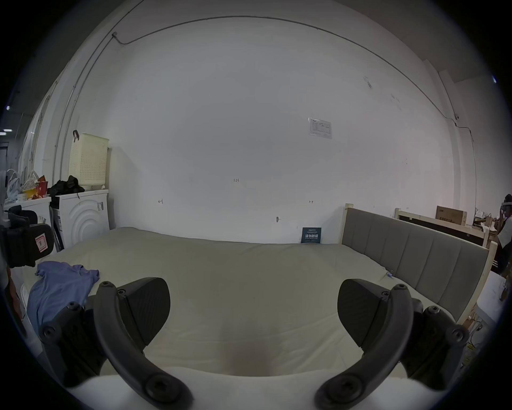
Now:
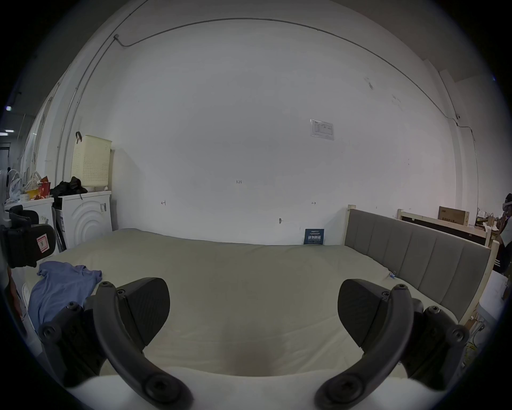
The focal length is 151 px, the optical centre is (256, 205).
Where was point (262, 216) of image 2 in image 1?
[259, 215]
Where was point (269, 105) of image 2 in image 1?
[267, 103]
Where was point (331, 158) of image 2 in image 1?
[328, 157]
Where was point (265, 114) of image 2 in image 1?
[262, 112]
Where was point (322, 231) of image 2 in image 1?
[319, 229]
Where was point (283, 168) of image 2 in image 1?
[281, 167]
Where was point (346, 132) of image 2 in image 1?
[344, 131]
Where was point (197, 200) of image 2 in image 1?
[194, 199]
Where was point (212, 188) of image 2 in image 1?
[210, 186]
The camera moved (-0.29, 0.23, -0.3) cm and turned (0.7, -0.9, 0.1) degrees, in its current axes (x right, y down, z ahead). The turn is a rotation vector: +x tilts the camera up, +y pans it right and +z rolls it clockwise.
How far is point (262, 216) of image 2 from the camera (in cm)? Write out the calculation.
Match in image 1: (259, 215)
Lens distortion: small
Corrected for the turn = (259, 215) rotated by (-0.7, 0.9, -0.1) degrees = (261, 217)
Shift in x = 261 - 262 = -1 px, too small to triangulate
Depth by eye: about 115.7 cm
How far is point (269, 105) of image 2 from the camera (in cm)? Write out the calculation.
Match in image 1: (267, 103)
Lens distortion: too large to triangulate
Depth by eye: about 106.6 cm
